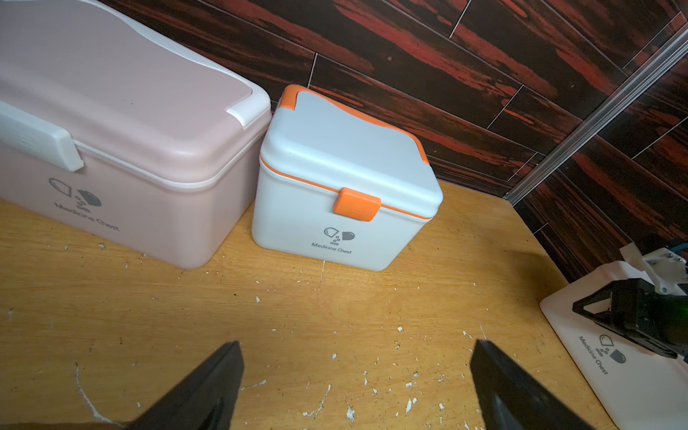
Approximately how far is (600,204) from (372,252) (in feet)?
2.21

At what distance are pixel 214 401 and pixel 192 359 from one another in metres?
0.21

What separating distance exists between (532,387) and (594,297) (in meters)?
0.42

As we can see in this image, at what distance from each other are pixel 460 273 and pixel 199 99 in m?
0.47

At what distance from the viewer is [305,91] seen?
12.29 inches

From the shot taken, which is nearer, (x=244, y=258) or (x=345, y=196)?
(x=345, y=196)

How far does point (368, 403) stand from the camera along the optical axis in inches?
10.23

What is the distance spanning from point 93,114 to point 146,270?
0.513 feet

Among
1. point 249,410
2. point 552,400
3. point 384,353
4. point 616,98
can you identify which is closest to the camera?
point 552,400

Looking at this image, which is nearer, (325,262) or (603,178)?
(325,262)

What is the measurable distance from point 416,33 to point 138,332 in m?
0.57

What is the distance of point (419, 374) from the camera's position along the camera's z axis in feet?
0.99

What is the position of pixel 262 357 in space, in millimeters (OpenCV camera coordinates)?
(-92, 134, 247)

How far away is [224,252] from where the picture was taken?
11.81 inches

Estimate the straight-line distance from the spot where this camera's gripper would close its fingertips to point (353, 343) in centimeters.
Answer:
22.0

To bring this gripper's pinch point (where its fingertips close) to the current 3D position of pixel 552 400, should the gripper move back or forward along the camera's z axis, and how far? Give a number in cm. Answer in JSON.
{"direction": "back", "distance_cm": 2.3}

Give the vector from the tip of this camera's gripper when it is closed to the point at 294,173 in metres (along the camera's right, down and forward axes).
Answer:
(-0.058, -0.092, 0.143)

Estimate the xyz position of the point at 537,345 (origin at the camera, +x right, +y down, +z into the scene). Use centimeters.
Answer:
(32.6, 21.0, 42.4)

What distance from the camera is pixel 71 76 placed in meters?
0.17

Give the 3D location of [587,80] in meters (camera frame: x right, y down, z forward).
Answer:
(0.562, -0.308, 0.575)

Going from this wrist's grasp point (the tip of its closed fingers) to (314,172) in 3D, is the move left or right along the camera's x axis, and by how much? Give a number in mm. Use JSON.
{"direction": "left", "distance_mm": 38}

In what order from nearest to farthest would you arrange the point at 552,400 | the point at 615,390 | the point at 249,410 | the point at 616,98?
1. the point at 552,400
2. the point at 249,410
3. the point at 615,390
4. the point at 616,98

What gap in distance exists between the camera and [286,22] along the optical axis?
405 millimetres

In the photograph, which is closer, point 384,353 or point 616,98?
point 384,353

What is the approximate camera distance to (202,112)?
20.3cm

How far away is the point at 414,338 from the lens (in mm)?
332

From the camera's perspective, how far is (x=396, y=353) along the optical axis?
308mm
